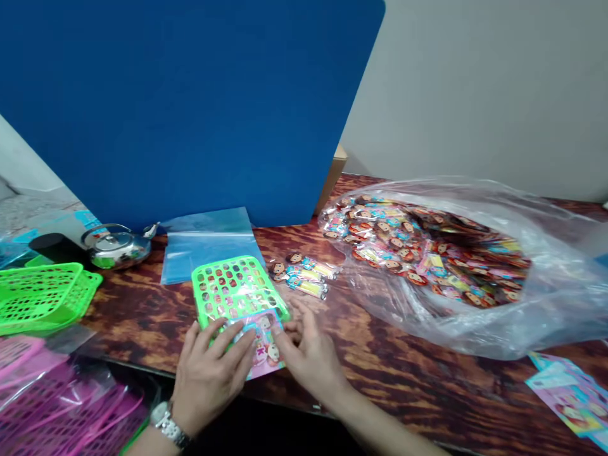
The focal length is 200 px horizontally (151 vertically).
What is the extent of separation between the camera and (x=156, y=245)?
0.52 m

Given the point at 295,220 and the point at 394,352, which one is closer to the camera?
the point at 394,352

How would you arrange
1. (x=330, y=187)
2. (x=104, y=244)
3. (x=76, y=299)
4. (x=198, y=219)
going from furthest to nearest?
1. (x=330, y=187)
2. (x=198, y=219)
3. (x=104, y=244)
4. (x=76, y=299)

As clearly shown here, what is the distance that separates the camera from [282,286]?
19.36 inches

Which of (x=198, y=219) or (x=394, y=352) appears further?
(x=198, y=219)

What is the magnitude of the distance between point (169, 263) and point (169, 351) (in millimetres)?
247

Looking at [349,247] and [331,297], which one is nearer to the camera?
[331,297]

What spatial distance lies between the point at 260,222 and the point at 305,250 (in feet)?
0.62

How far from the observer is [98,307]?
0.37 metres

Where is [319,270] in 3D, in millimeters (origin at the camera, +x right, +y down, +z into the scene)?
(37, 152, 551)

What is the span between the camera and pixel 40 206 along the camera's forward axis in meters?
1.26

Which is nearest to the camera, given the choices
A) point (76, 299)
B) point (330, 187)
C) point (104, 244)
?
point (76, 299)

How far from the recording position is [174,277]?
1.471 feet

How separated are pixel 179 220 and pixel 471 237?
33.31 inches

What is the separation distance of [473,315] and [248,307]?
0.41 m

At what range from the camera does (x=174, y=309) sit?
395mm

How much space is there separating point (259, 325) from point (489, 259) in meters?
0.67

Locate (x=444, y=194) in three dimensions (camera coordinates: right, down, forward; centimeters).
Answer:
(44.2, -14.2, 71.9)

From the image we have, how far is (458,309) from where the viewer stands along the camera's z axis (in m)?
0.50

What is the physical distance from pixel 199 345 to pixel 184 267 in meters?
0.28

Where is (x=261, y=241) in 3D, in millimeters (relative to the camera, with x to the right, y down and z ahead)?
(-134, 58, 609)

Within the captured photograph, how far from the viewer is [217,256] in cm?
52.3

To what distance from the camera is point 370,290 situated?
53.1 cm
